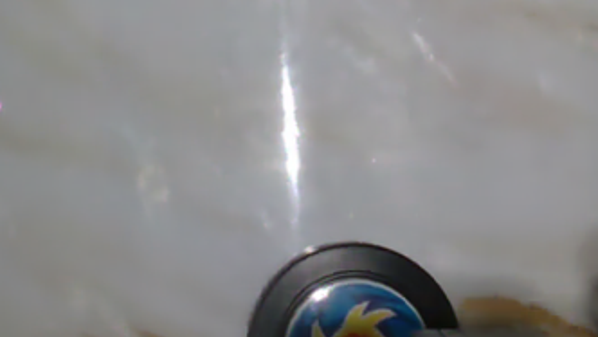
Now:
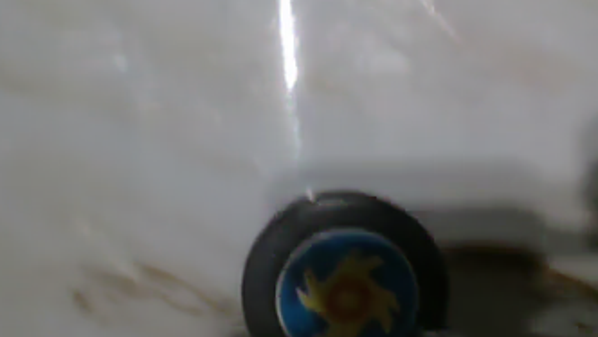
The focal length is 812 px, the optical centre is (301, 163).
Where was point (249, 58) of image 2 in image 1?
[250, 111]
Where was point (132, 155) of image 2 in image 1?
[132, 213]
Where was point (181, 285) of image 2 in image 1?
out of view
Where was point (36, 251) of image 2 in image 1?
[32, 315]
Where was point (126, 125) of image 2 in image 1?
[126, 182]
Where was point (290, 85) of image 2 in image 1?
[292, 141]
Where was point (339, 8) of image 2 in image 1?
[339, 60]
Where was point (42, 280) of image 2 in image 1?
out of view
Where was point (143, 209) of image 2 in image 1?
[143, 269]
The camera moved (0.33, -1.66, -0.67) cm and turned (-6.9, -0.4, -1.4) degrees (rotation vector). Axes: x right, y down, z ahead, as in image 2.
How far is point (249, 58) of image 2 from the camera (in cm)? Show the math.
Same point in image 1: (250, 111)
Lens distortion: small
With the camera's turn undone = (250, 111) rotated by (6.9, 0.4, 1.4) degrees = (257, 10)
Disparity in y = 10 - 58 = -48 px
Pixels from centre = 10 - 163 = -153 px
Depth = (focal length * move down - pixels from centre * move ahead) / disparity = (812 * (-1.66) - (-153) * (-0.67)) / (-48) = (-1347.92 - 102.51) / (-48) = -1450.43 / (-48) = 30.2 cm
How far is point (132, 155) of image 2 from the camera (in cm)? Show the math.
Same point in image 1: (132, 213)
Lens distortion: small
With the camera's turn undone = (132, 213) rotated by (6.9, 0.4, 1.4) degrees = (138, 111)
Disparity in y = 111 - 155 = -44 px
Pixels from centre = 111 - 163 = -52 px
Depth = (focal length * move down - pixels from centre * move ahead) / disparity = (812 * (-1.66) - (-52) * (-0.67)) / (-44) = (-1347.92 - 34.84) / (-44) = -1382.76 / (-44) = 31.4 cm
